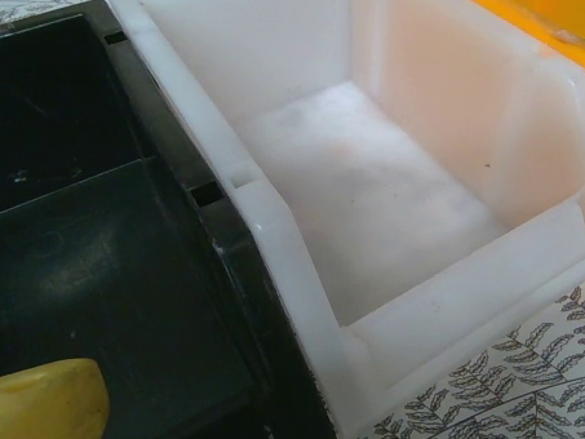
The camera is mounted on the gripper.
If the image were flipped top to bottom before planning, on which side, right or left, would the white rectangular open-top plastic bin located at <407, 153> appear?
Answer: right
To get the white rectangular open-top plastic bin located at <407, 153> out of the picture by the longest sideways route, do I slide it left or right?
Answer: left
